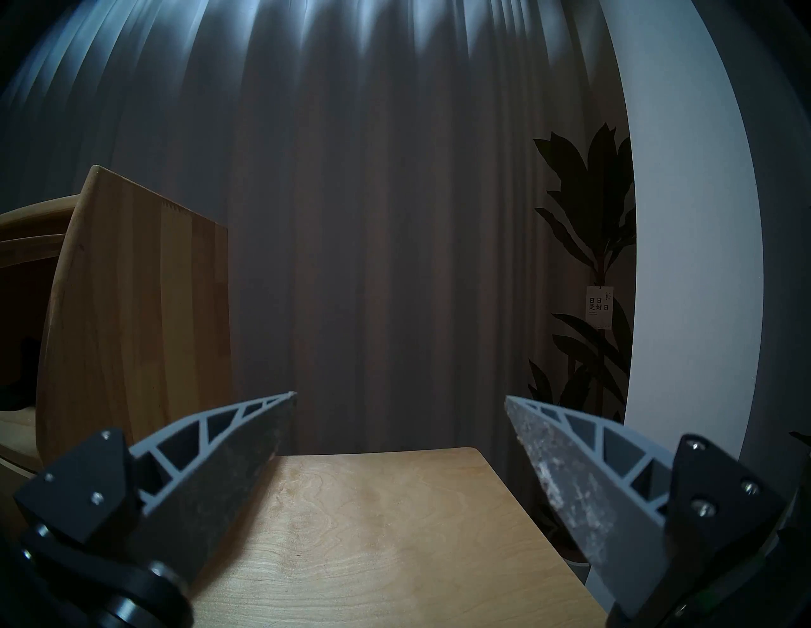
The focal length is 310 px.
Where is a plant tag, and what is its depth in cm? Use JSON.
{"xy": [598, 295], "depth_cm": 85.1}
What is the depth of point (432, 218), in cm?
105.0
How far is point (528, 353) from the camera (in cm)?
113.3
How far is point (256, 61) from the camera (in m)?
0.969
